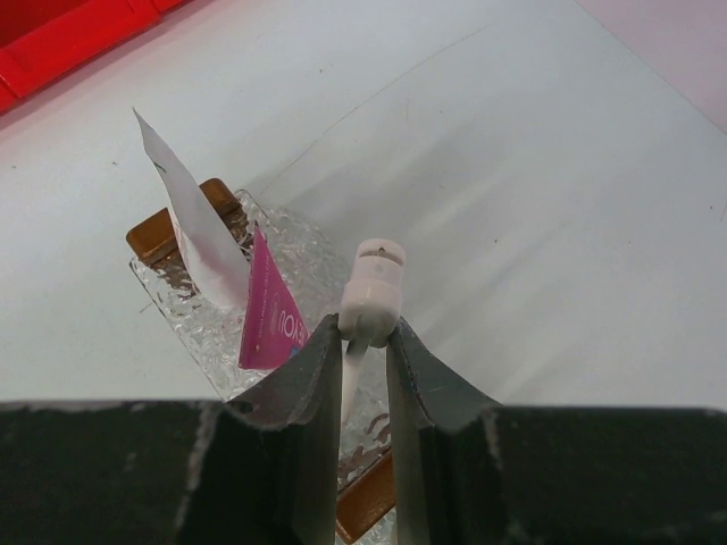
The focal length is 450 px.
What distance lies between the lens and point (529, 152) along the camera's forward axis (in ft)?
1.18

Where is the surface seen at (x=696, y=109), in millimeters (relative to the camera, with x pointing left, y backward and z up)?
(-289, -386, 146)

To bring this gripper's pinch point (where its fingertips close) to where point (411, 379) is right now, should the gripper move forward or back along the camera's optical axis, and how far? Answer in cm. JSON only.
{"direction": "back", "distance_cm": 5.9}

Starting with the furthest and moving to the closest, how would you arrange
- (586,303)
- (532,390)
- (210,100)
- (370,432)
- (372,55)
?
1. (372,55)
2. (210,100)
3. (586,303)
4. (532,390)
5. (370,432)

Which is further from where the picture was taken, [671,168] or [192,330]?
[671,168]

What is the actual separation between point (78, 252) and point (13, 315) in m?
0.06

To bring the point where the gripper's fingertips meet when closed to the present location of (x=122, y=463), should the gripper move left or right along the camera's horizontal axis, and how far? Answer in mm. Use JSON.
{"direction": "left", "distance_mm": 17}

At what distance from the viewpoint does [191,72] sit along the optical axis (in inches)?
14.18

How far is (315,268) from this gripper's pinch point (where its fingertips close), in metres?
0.17

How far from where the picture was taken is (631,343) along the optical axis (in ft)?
1.04

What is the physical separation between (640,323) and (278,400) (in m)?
0.33

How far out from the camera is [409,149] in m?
0.35

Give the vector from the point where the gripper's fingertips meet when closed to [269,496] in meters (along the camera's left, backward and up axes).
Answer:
(0.010, 0.098, -0.009)

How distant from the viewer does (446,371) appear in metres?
0.10

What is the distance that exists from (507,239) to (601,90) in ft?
0.57

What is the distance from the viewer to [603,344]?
31.6 cm

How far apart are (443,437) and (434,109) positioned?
0.36 metres

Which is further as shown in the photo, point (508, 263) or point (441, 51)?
point (441, 51)

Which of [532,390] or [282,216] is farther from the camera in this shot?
[282,216]

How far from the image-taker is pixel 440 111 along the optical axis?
36.6cm

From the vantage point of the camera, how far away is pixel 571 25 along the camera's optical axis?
1.330 feet

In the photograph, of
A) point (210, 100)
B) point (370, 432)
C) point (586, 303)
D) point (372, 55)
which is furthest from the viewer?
point (372, 55)

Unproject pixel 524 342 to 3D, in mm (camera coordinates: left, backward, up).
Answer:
(-110, -313, -47)

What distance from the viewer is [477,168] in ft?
1.16

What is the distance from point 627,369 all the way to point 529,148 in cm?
18.5

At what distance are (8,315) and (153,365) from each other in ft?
0.34

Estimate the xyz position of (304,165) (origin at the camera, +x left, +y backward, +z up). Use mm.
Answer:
(49, -343, 85)
